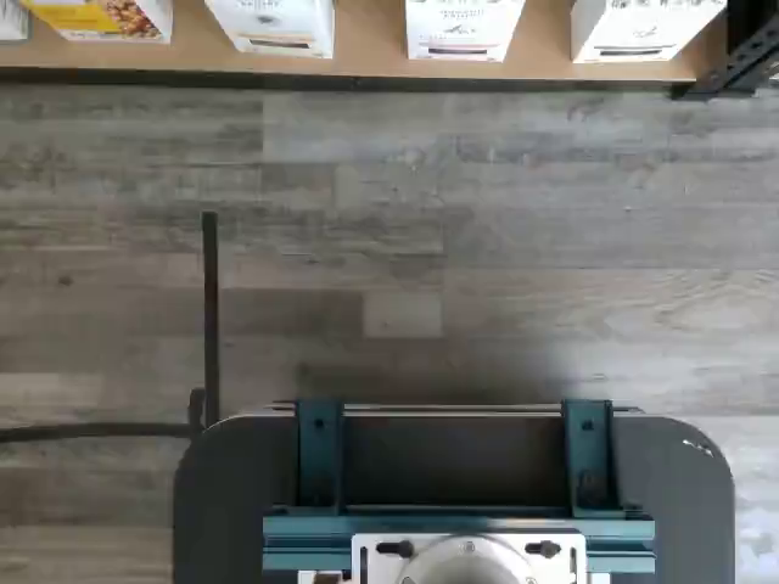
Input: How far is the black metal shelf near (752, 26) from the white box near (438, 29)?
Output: ~34.0 cm
